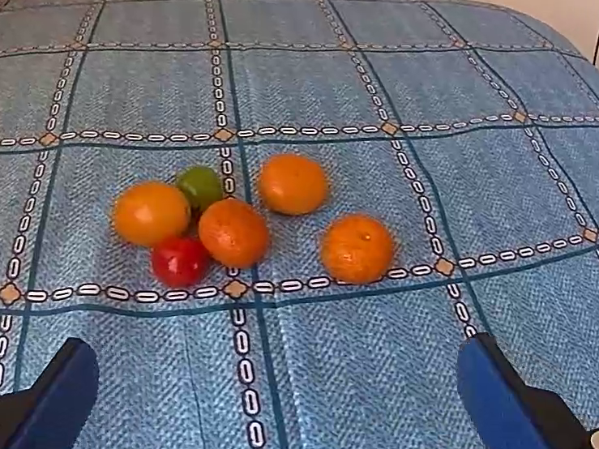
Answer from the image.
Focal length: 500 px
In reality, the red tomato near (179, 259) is 31 mm wide.
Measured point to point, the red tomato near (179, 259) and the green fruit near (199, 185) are 53 mm apart.
